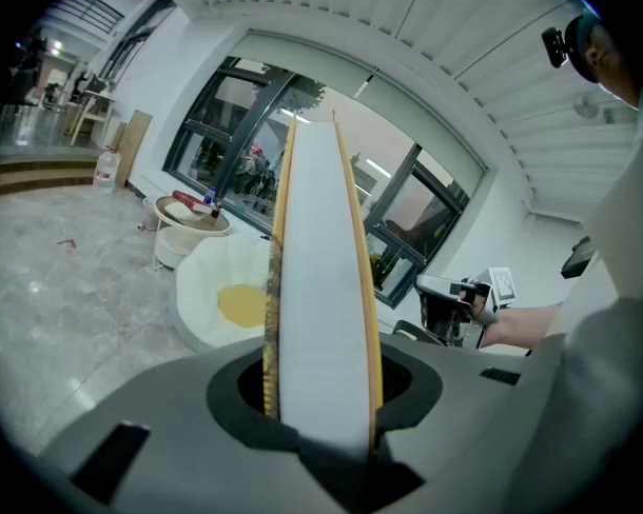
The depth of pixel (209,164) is 149.6 centimeters.
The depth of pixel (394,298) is 196.9 centimeters.
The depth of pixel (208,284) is 76.4 centimeters.
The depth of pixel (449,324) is 22.3 centimeters.
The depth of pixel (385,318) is 163.0 centimeters.
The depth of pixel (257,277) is 113.3 centimeters.
